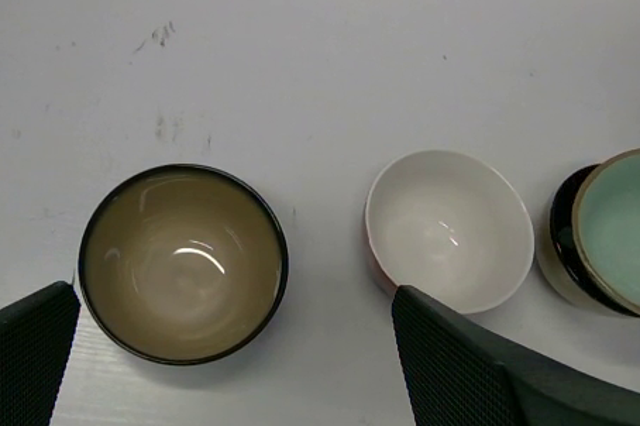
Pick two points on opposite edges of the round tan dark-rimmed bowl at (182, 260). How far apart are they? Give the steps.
Physical span: about 12.3 cm
Edge pixels: (79, 265), (288, 265)
Span in the image = 288 - 79 = 209 px
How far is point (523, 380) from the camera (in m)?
0.082
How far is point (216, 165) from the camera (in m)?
0.423
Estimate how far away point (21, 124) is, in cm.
41.5
